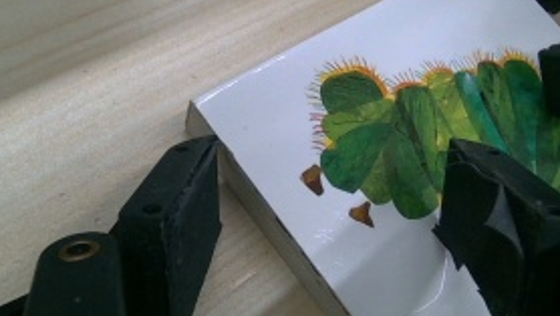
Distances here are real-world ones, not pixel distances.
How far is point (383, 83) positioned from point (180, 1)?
6.7 cm

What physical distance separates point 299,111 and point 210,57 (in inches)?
1.64

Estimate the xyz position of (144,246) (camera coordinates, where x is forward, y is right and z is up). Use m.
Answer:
(0.066, -0.020, -0.013)

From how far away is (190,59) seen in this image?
4.87 inches

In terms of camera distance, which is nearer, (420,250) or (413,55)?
(420,250)

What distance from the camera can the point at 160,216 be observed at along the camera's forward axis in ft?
0.214

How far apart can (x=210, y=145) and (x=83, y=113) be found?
0.042 metres

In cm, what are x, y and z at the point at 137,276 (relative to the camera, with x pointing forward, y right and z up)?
(6.7, -2.1, -1.8)

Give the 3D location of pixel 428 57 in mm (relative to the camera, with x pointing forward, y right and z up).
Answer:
(116, 40, 27)

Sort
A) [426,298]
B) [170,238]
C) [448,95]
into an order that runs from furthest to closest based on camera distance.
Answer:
[448,95], [426,298], [170,238]

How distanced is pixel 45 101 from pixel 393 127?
85 mm

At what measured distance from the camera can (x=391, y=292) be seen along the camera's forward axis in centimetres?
9.0

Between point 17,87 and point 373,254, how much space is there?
0.304ft

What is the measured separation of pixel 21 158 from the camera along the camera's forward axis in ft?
0.334

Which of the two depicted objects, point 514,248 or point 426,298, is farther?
point 426,298

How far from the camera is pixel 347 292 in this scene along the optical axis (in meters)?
0.097

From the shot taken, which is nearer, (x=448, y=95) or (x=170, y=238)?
(x=170, y=238)

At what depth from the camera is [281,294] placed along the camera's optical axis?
0.105 metres

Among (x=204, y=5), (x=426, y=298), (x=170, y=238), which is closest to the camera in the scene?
(x=170, y=238)

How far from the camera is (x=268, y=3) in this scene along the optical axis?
5.48 inches

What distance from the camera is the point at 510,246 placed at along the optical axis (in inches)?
2.73

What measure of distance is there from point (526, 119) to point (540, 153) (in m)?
0.013

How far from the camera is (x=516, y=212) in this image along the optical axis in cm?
7.0
